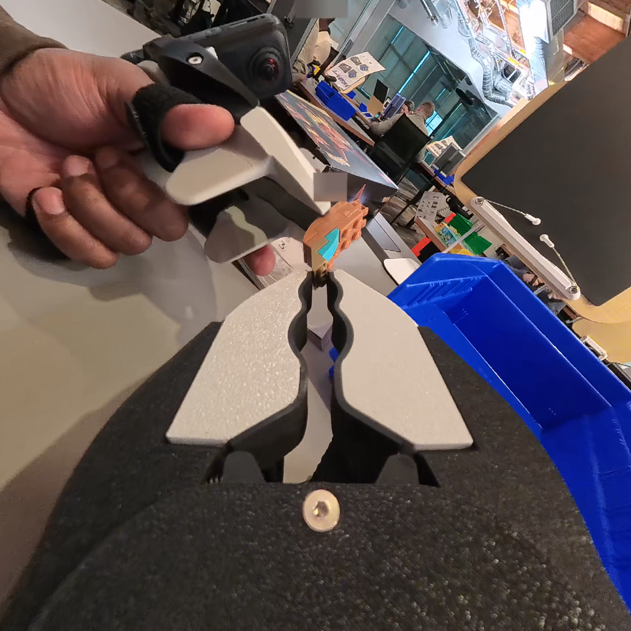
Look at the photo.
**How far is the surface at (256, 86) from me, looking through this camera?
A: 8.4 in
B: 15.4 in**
A

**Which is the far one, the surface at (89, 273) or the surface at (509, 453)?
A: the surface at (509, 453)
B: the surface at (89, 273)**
B

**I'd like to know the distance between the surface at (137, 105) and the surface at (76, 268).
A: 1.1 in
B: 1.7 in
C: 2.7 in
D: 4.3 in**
D

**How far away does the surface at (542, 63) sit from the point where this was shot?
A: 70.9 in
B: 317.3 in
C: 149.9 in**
C

